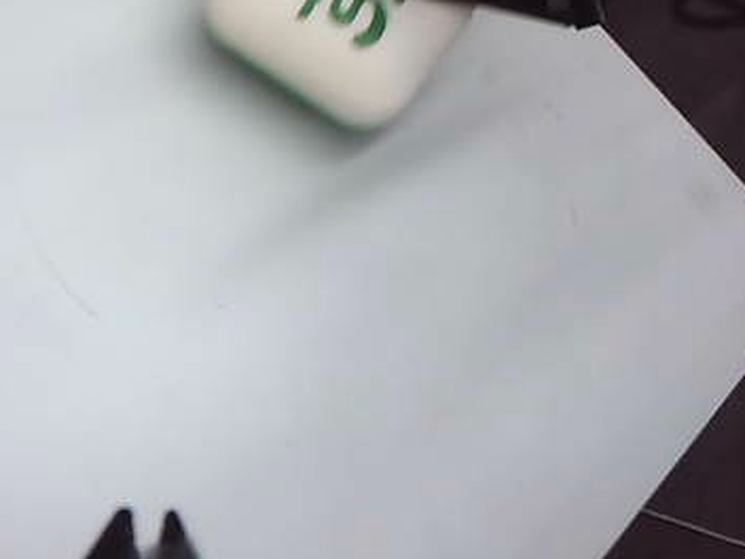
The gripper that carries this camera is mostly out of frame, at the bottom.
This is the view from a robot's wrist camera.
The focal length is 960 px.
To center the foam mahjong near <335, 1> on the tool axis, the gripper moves 4.7 cm right and 5.4 cm down.
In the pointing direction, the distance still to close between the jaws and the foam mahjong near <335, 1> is 31.1 cm.
